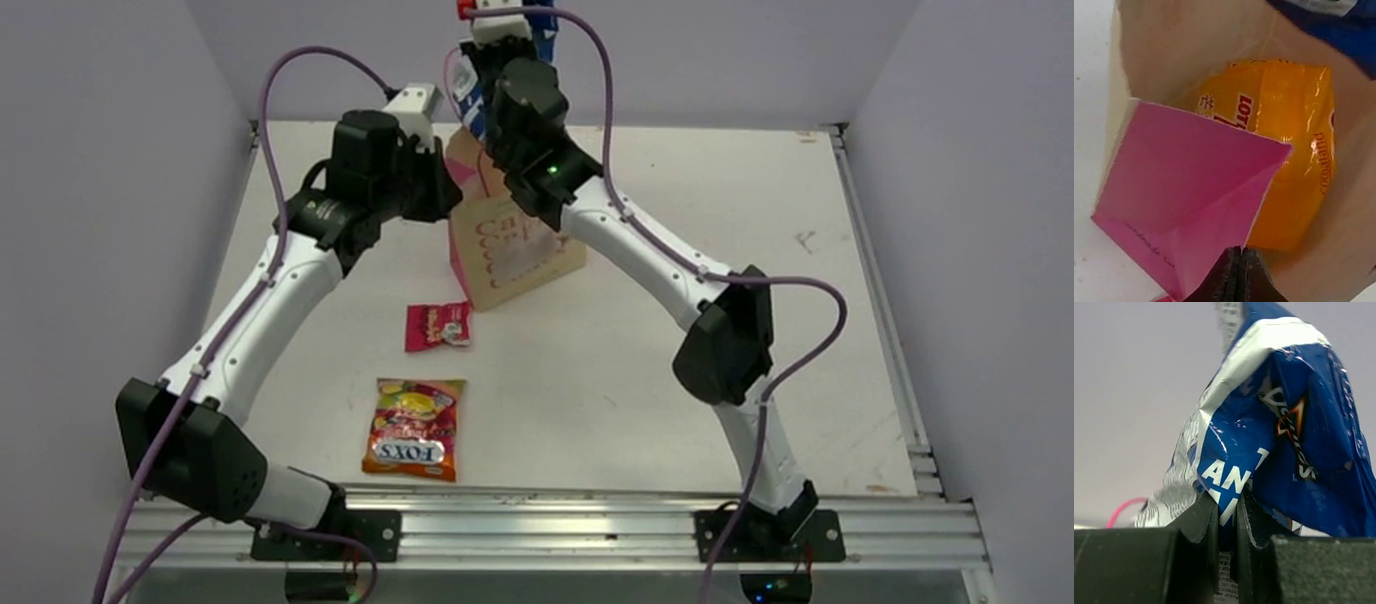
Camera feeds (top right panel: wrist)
Input: Looking at this photo, what's the depth of the point at (1083, 113) (centimeters)? Just the number.
Output: 40.2
Input: If I'm looking through this camera, how far away is the point at (1096, 30) (centimeters)? Just the number.
Output: 42.2
Input: The point at (1099, 118) — depth (centimeters)? Just the number.
Output: 40.3
Input: Would you say the point at (1087, 161) or the point at (1213, 283) is farther from the camera?
Output: point at (1087, 161)
Input: Can you tell how far the point at (1079, 59) is from the camera (centimeters)? Just the number.
Output: 41.2
Input: How far apart, point to point, are the point at (1099, 118) and the point at (1083, 113) (centimeters)? Just the number.
Output: 1.4
